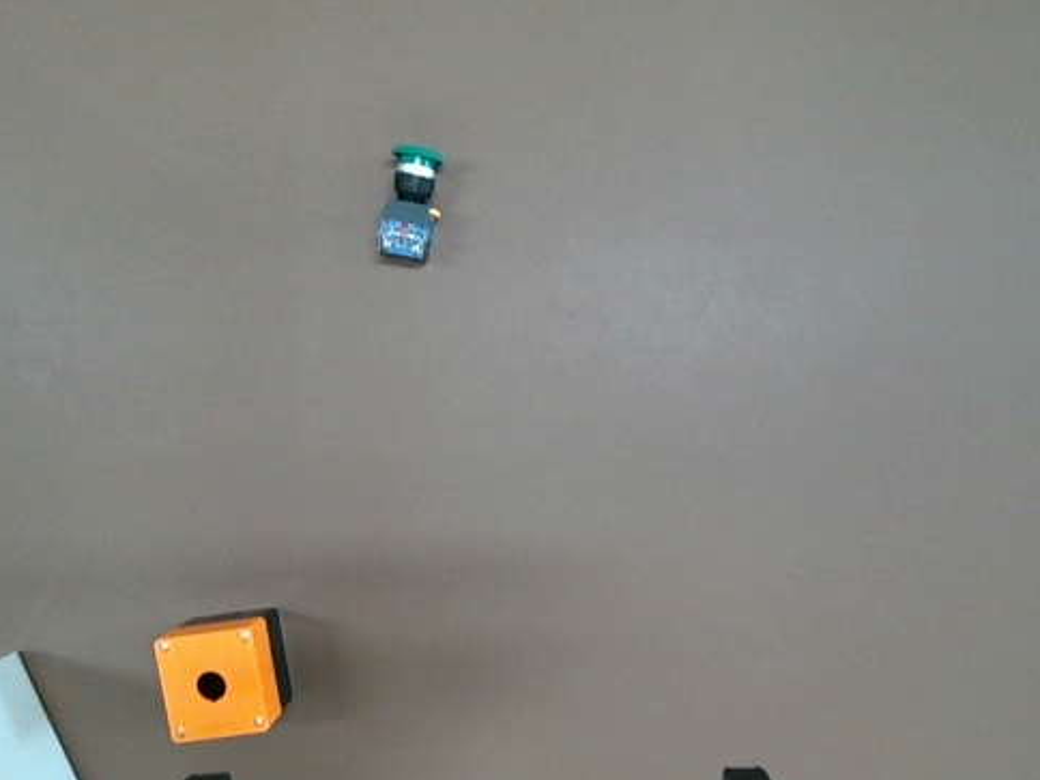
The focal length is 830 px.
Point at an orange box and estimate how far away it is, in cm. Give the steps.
Position in the image: (220, 662)
Edge pixels: (162, 686), (287, 665)
Span in pixels = sqrt((287 - 162)**2 + (686 - 665)**2) = 127 px
Actual span ~ 8.9 cm
Depth = focal length * actual span / span in pixels = 830 * 8.9 / 127 = 58.2 cm
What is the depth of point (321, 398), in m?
0.639
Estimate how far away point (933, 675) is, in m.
0.656
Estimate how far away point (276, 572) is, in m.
0.653
